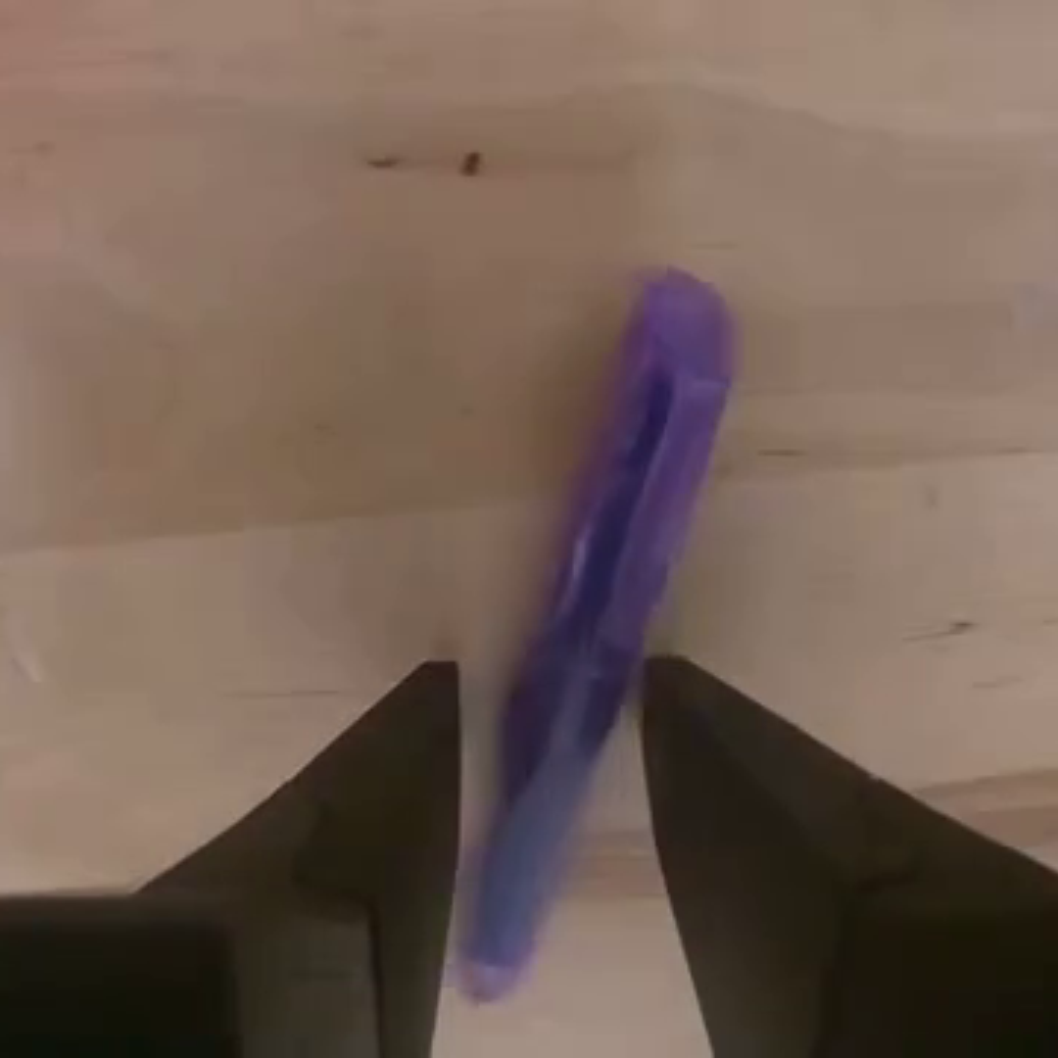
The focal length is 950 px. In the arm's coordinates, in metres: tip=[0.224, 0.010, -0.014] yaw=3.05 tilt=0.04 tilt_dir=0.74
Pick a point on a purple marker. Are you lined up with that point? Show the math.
Purple marker: pixel (645, 471)
Spot straight below the gripper: (561, 696)
Gap right in the picture ≈ 0.007 m
Gap up in the picture ≈ 0.028 m
Picture right, in the arm's axes = (cos(yaw), sin(yaw)) = (cos(3.05), sin(3.05)) = (-0.996, 0.091)
Picture up, in the arm's axes = (-sin(yaw), cos(yaw)) = (-0.091, -0.996)
Move = gap right × picture right + gap up × picture up = 0.007 × (-0.996, 0.091) + 0.028 × (-0.091, -0.996) = (-0.010, -0.027) m
Goal = tip + move = (0.224, 0.010) + (-0.010, -0.027) = (0.214, -0.017) m
Length of the move = √((-0.010)² + (-0.027)²) = 0.029 m
Lined up (within 0.02 m)? 0.029 ≥ 0.02, so no
